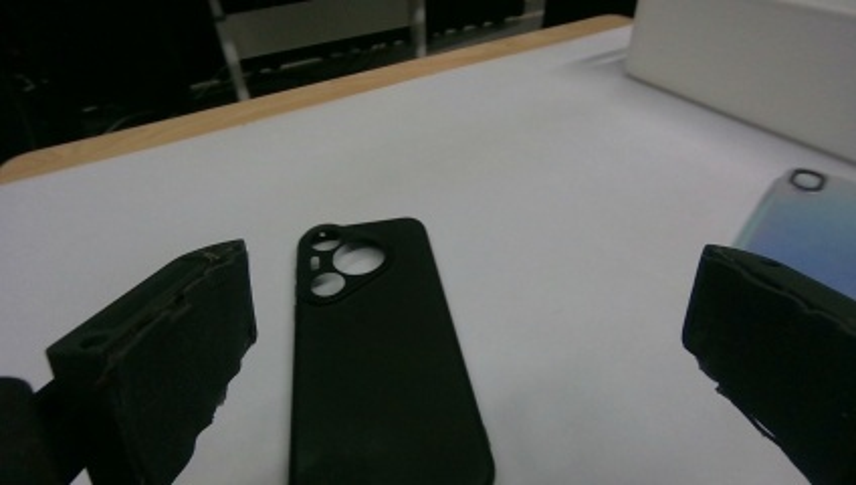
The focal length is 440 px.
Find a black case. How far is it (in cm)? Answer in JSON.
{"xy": [378, 354], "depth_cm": 20.1}
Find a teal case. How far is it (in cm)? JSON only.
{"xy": [806, 221], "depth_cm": 28.2}
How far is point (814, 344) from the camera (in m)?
0.066
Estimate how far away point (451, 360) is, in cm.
19.9
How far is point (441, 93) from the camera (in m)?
0.433
